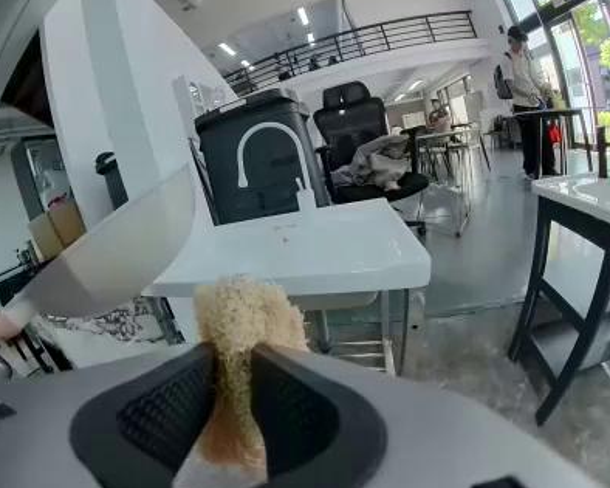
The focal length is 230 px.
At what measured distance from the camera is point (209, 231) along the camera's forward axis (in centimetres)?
92.2

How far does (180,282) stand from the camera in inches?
19.63

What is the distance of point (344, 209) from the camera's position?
816 millimetres

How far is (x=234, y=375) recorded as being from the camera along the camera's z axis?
0.102 meters

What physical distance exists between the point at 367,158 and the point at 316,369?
1.617 metres

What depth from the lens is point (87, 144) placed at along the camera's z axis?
1.107 m

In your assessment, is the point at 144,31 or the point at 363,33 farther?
the point at 363,33

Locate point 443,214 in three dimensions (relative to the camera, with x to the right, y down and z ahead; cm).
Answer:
(122.3, -24.0, 201.6)

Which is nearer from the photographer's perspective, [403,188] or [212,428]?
[212,428]

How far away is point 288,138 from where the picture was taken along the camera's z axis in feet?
3.289

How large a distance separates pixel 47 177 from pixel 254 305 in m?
2.736

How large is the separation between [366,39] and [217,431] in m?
7.094

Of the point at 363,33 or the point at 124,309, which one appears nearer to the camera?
the point at 124,309

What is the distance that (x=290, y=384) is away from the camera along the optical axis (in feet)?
0.263

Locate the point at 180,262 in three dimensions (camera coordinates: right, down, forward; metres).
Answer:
(-0.410, 0.067, 0.700)

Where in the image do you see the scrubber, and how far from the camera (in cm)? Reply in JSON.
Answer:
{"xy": [243, 312], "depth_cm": 10.8}

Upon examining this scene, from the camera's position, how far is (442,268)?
1.325 m

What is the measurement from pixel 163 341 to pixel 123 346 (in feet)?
0.773
